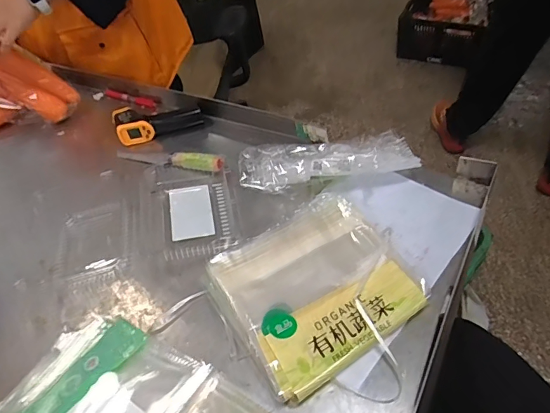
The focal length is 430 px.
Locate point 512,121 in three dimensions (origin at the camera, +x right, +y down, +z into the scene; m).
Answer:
(0.948, -0.337, 1.665)

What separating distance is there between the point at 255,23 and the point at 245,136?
1.716 m

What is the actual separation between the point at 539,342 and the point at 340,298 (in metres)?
1.058

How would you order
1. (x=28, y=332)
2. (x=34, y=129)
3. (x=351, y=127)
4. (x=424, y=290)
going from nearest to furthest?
(x=424, y=290)
(x=28, y=332)
(x=34, y=129)
(x=351, y=127)

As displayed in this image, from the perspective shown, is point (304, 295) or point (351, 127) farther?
point (351, 127)

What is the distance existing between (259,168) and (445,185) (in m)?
0.274

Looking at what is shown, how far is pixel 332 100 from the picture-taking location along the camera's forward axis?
207.9 centimetres

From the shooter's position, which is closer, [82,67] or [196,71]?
[82,67]

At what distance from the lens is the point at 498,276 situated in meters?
1.397

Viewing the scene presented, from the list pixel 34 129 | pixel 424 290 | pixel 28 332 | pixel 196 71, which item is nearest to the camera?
pixel 424 290

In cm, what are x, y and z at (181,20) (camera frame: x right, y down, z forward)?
(-22.5, -45.0, 105.1)

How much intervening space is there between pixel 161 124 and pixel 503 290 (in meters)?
1.181

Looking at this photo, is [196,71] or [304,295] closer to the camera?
[304,295]

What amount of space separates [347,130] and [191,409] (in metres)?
1.611

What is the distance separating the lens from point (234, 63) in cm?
152.8

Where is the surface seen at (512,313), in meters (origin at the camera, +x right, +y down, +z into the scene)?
(0.740, 0.332, 1.310)

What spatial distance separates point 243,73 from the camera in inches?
62.76

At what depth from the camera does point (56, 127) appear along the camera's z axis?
0.864m

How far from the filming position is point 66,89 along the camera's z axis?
0.846m

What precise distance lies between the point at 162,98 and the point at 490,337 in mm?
700

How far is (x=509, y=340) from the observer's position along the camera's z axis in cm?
128.3

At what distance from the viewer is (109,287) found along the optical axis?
1.964 feet

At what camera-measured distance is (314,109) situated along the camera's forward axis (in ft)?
6.628
